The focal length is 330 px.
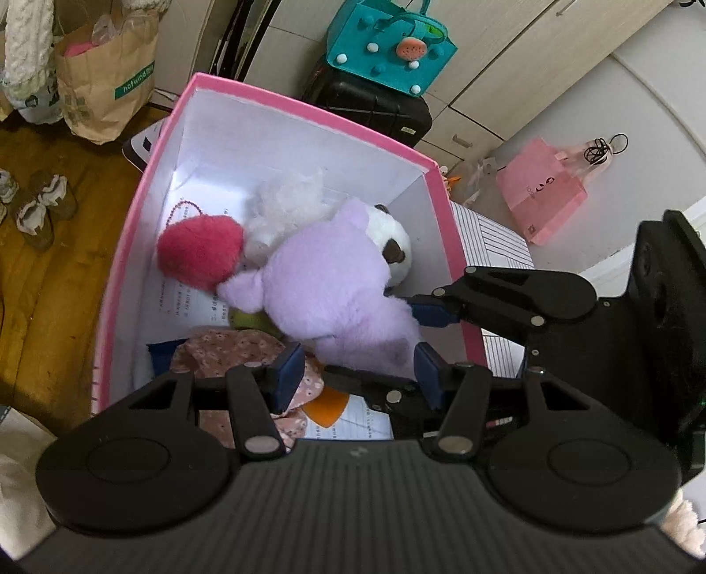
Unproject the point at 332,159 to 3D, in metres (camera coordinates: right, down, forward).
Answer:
(-0.018, -0.089, 0.248)

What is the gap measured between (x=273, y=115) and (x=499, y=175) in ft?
3.658

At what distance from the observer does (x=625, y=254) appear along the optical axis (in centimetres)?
74.0

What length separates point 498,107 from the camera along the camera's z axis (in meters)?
1.040

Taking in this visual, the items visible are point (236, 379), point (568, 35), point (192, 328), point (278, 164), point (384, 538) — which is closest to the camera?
point (384, 538)

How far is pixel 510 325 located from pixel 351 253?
94mm

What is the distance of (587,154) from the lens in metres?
0.840

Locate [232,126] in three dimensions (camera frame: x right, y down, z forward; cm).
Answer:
(-8.9, -10.5, 20.8)

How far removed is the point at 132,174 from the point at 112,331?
3.384 ft

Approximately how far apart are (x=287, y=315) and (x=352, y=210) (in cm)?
8.2

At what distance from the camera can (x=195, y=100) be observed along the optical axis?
181 mm

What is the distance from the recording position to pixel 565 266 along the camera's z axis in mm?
901

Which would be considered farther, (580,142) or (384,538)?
(580,142)

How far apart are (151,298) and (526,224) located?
3.540 ft

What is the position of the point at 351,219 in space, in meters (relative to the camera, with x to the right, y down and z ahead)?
(-0.003, -0.033, 0.202)

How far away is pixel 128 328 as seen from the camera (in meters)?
0.138

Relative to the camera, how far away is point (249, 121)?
207 millimetres

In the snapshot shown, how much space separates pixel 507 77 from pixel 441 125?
322mm

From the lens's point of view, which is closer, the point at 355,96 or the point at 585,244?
the point at 355,96

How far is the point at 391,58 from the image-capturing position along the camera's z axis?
699 mm

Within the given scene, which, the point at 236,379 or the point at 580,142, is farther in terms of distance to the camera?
the point at 580,142

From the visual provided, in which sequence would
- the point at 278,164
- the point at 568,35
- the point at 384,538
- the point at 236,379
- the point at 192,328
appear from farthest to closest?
1. the point at 568,35
2. the point at 278,164
3. the point at 192,328
4. the point at 236,379
5. the point at 384,538

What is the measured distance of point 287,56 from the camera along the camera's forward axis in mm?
807
